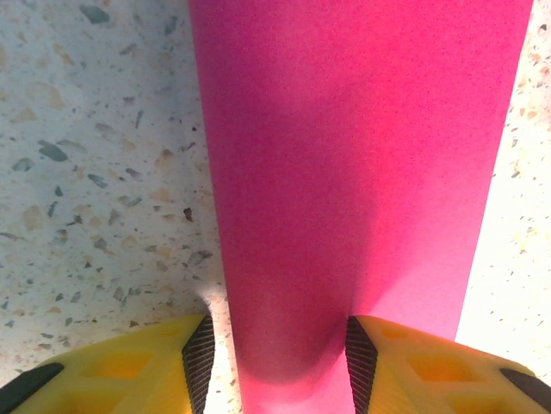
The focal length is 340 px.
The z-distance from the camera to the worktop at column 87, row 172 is 68 millimeters.
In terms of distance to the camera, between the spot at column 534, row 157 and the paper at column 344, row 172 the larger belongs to the spot at column 534, row 157.
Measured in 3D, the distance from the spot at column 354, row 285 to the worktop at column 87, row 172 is 75 millimeters.
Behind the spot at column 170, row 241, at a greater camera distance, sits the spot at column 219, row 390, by 24 millimeters.
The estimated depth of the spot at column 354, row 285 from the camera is 99 millimeters.
